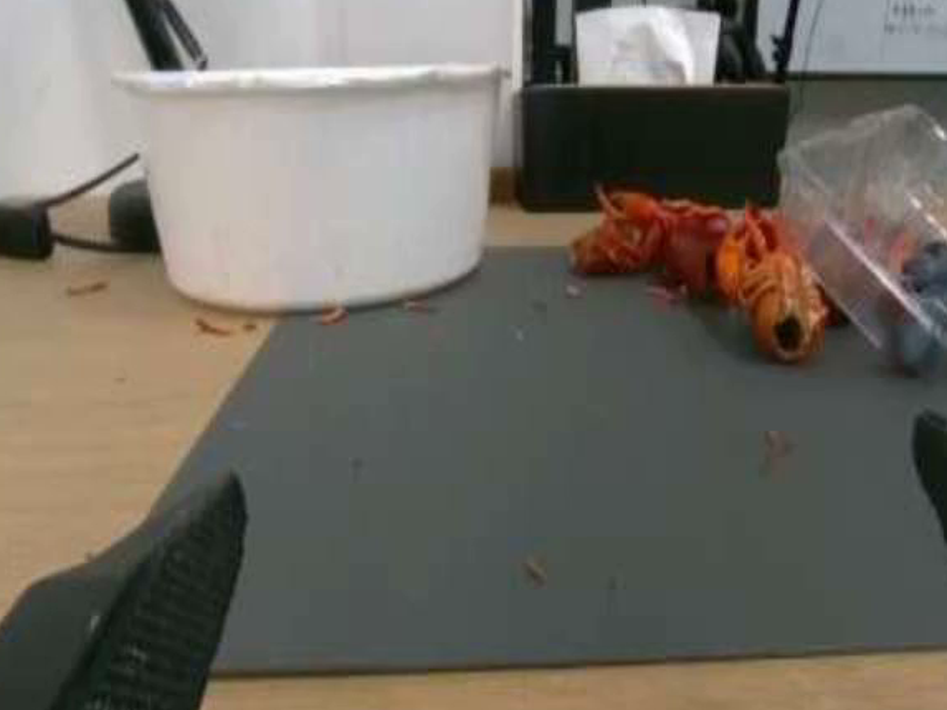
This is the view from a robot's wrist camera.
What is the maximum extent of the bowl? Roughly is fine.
181 mm

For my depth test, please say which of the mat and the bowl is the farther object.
the bowl

